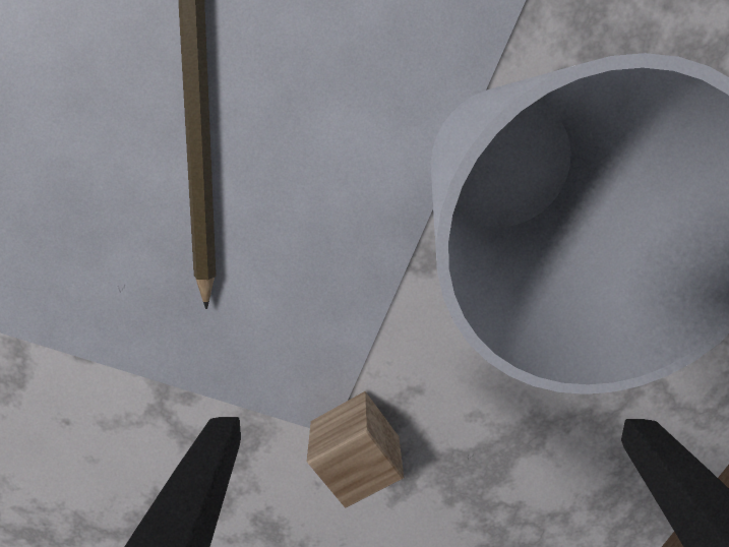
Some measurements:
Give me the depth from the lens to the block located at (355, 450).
Estimated at 25.6 cm.
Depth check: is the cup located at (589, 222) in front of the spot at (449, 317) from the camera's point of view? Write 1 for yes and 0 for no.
1
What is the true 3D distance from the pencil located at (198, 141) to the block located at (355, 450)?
About 14.7 cm, straight-line.
